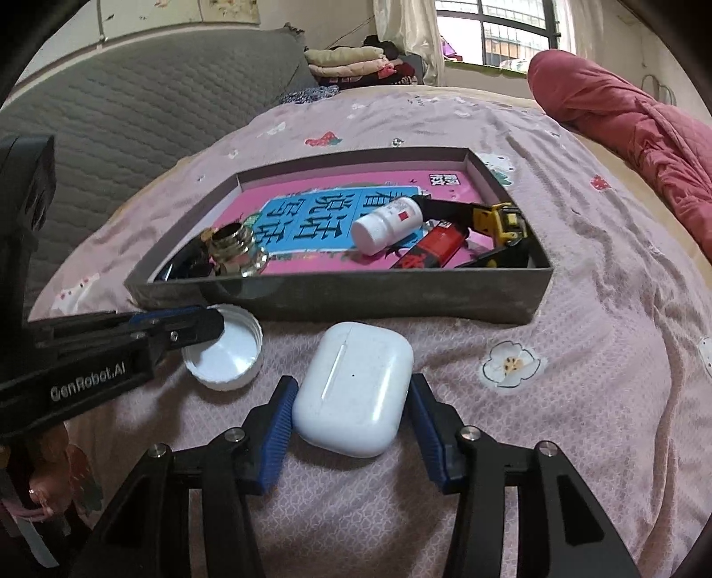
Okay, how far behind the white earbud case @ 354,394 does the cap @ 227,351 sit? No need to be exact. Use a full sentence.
The additional distance from the camera to the cap @ 227,351, beyond the white earbud case @ 354,394, is 4 centimeters.

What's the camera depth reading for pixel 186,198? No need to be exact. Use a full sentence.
In this image, the depth of pixel 186,198 is roughly 35 centimeters.

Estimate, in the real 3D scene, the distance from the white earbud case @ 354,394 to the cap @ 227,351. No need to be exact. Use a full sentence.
Measured point to point, the white earbud case @ 354,394 and the cap @ 227,351 are 9 centimeters apart.

